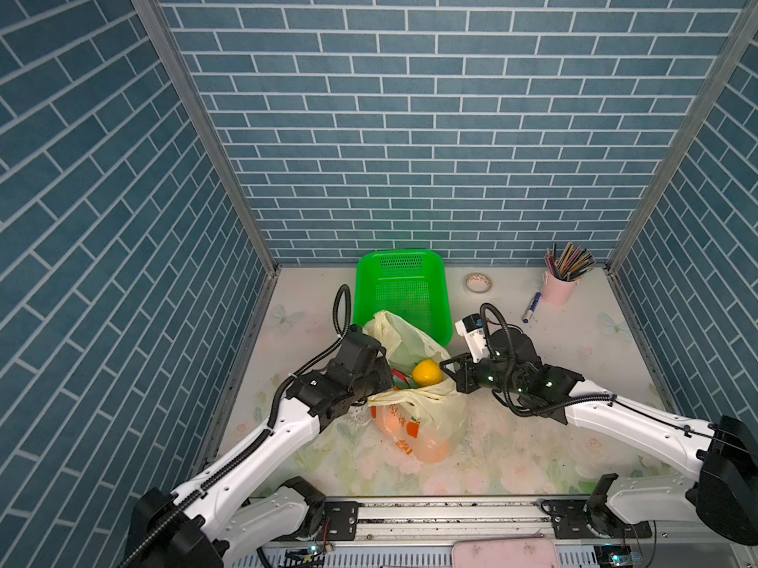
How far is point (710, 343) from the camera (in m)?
0.848
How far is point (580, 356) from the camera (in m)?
1.016
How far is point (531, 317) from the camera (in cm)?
109.2
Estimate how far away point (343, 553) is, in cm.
71.9
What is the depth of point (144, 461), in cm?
71.0
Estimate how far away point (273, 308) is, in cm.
112.3
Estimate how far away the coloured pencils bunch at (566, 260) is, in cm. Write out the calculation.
Edge pixels: (551, 275), (580, 246)
True size ~ 12.0 cm
Size in the image = sqrt((580 - 551)**2 + (275 - 246)**2) = 41 px
Focal length ~ 360 px
Distance from the camera = focal length * true size / size in the image = 360 * 12.0 / 41 = 105.4 cm
